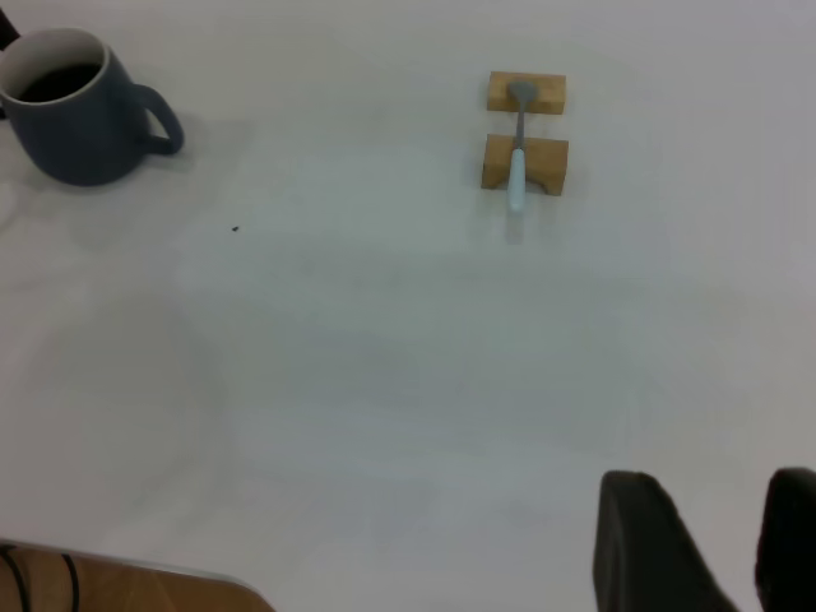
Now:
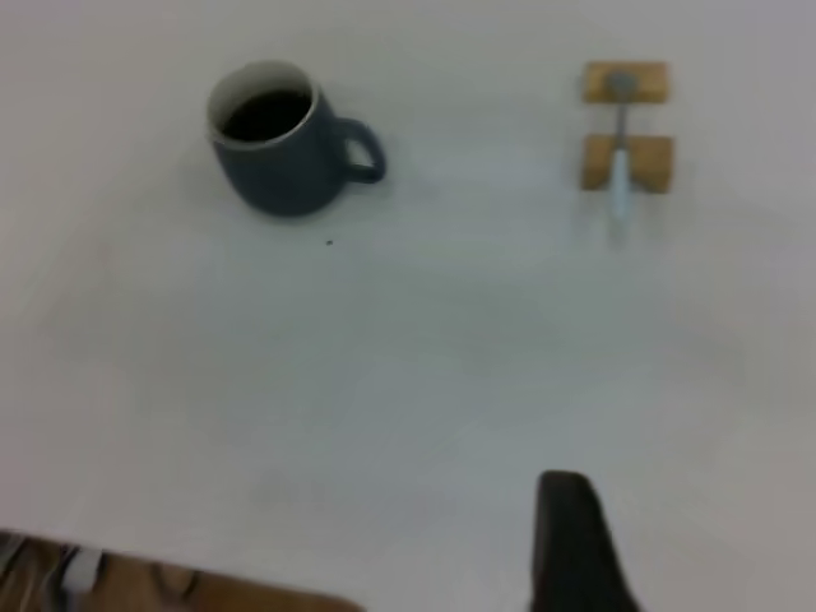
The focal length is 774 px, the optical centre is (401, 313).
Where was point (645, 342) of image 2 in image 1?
[538, 330]
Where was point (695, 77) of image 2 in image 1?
[590, 92]
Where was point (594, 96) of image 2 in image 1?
[497, 104]
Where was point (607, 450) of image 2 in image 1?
[499, 431]
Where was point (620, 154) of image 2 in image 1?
[517, 153]
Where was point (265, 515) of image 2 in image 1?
[148, 495]
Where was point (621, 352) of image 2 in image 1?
[515, 339]
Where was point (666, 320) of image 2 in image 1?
[558, 310]
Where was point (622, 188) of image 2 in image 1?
[519, 185]
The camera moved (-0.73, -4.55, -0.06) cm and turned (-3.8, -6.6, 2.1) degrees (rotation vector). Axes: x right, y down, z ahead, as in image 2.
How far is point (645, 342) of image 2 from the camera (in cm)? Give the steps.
In image 1: (538, 330)
Lens distortion: small
With the camera's turn undone = (538, 330) rotated by (3.8, 6.6, -2.1) degrees = (632, 272)
Disparity in y = 272 - 342 = -70 px
Pixels from centre = 272 - 313 = -41 px
Depth = (focal length * move down - pixels from centre * move ahead) / disparity = (774 * (-4.55) - (-41) * (-0.06)) / (-70) = (-3521.7 - 2.46) / (-70) = -3524.16 / (-70) = 50.3 cm
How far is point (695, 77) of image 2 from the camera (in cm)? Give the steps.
In image 1: (590, 92)
Lens distortion: small
With the camera's turn undone = (590, 92) rotated by (3.8, 6.6, -2.1) degrees = (683, 17)
Disparity in y = 17 - 77 = -60 px
Pixels from centre = 17 - 313 = -296 px
Depth = (focal length * move down - pixels from centre * move ahead) / disparity = (774 * (-4.55) - (-296) * (-0.06)) / (-60) = (-3521.7 - 17.76) / (-60) = -3539.46 / (-60) = 59.0 cm
